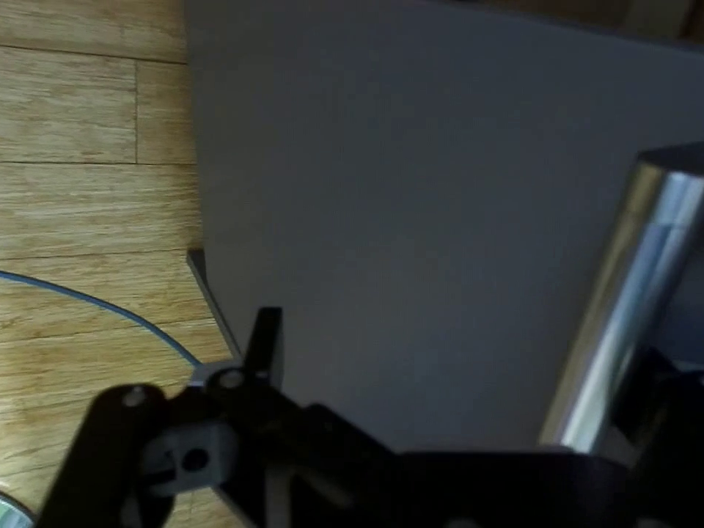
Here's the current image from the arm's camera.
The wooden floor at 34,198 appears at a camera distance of 69.0 centimetres.
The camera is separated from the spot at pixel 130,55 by 66.4 centimetres.
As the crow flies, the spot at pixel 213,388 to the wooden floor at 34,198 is 70.9 centimetres.
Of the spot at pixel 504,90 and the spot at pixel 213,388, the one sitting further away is the spot at pixel 504,90.
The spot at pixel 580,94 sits 21.3 centimetres from the camera.
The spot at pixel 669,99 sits 18.6 centimetres from the camera.
